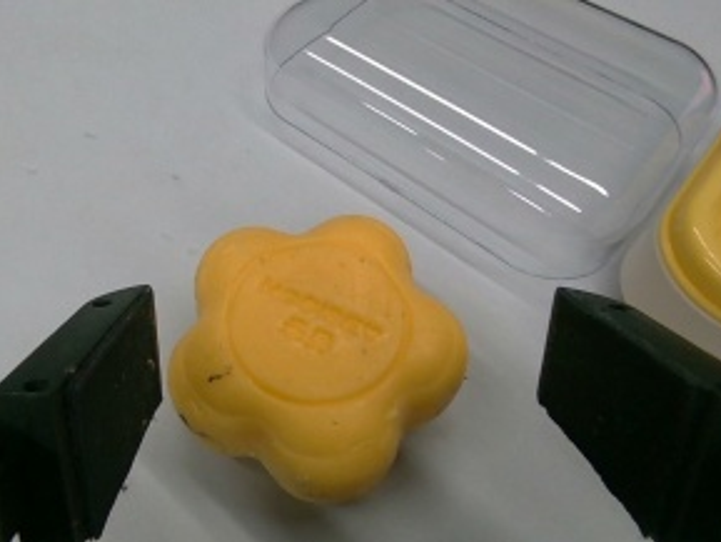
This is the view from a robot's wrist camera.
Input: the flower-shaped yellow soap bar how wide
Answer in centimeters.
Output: Something like 6.0 centimeters.
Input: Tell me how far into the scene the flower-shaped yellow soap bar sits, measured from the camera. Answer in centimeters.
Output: Roughly 10.9 centimeters.
